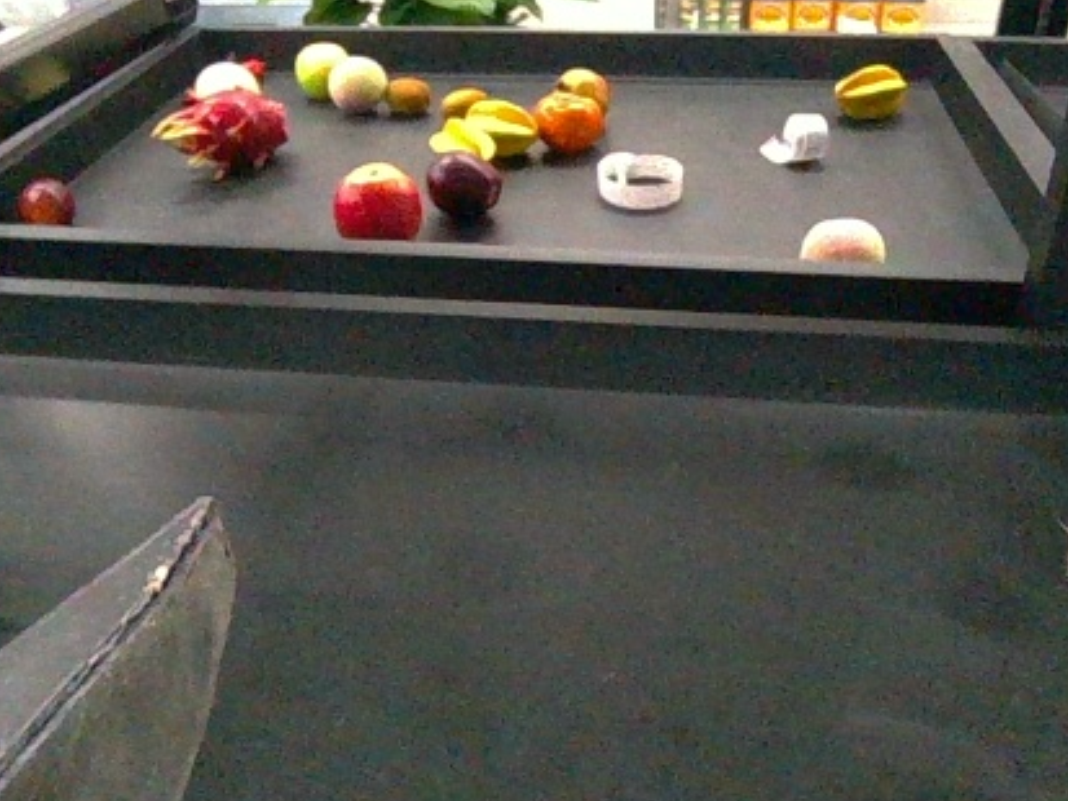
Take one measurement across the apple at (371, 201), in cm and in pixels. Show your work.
Actual span ≈ 8.9 cm
Endpoints: (334, 201), (420, 201)
Span in the image = 420 - 334 = 86 px
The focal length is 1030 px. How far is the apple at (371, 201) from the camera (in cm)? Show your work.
Depth = focal length * actual span / span in the image = 1030 * 8.9 / 86 = 106.6 cm
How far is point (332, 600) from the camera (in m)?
0.687
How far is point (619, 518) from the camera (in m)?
0.749
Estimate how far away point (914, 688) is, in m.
0.619
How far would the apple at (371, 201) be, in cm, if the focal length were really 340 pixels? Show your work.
Depth = focal length * actual span / span in the image = 340 * 8.9 / 86 = 35.2 cm
